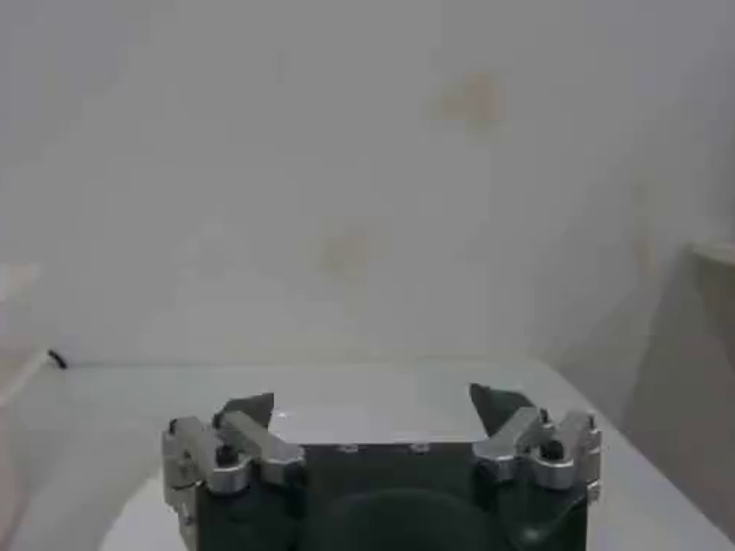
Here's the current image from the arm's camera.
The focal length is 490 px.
### i need the depth for the point at x=78, y=413
(A) 1.219 m (B) 0.784 m (C) 0.504 m (D) 0.324 m
C

### i need the depth for the point at x=92, y=180
(A) 0.557 m (B) 1.087 m
A

### i need the depth for the point at x=270, y=153
(A) 1.242 m (B) 0.566 m
B

### i need the depth for the point at x=647, y=66
(A) 0.270 m (B) 0.578 m
B

